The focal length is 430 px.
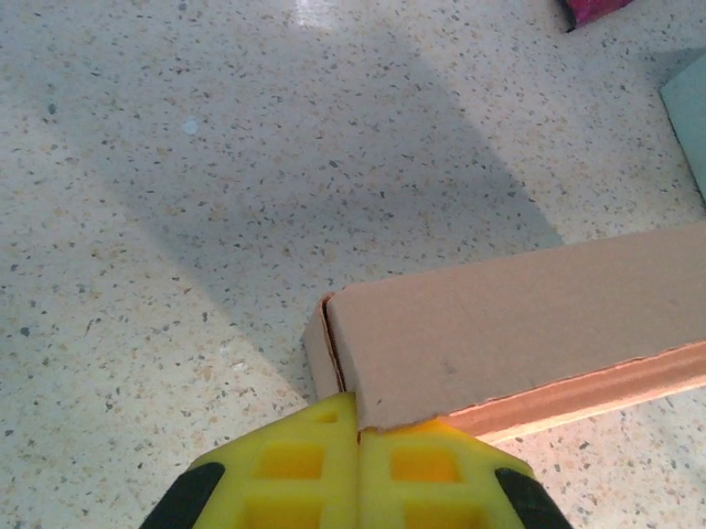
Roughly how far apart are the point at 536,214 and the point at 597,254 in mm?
117

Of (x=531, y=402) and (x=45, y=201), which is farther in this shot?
(x=45, y=201)

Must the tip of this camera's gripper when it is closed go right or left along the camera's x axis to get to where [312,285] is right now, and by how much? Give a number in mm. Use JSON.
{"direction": "left", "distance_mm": 20}

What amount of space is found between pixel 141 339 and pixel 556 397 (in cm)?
16.3

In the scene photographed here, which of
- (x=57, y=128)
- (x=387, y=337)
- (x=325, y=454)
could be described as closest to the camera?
(x=325, y=454)

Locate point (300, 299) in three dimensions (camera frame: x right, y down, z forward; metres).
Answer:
(-0.024, 0.016, 0.201)

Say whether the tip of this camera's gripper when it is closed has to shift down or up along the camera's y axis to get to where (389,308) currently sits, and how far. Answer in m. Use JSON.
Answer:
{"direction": "up", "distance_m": 0.024}

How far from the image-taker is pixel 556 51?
260 millimetres

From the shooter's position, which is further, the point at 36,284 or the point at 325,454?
the point at 36,284

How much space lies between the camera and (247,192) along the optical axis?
0.685ft

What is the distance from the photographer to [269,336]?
19.5cm

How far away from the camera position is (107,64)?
21.3 cm

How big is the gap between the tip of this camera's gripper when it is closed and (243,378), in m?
0.11

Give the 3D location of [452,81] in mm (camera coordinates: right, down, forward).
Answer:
(57, -104, 243)

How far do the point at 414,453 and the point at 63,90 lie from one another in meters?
0.23

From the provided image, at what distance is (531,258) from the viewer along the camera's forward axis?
0.12 meters

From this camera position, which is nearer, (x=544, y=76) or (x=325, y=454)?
(x=325, y=454)

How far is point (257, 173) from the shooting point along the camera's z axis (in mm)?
212

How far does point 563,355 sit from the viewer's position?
3.82 inches

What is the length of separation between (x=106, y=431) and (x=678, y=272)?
211 mm

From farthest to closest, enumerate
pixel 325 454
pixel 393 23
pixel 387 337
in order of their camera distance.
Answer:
pixel 393 23 → pixel 387 337 → pixel 325 454

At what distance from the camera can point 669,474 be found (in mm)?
208

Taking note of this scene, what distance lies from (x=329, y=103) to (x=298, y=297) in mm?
105

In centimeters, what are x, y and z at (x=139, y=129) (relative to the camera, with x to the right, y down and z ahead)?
(-10.4, -6.6, 20.8)

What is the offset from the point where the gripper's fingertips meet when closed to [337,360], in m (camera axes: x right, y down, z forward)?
(-0.005, -0.012, 0.006)

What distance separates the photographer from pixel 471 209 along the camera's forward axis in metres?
0.23

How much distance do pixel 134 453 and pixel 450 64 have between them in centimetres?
25.2
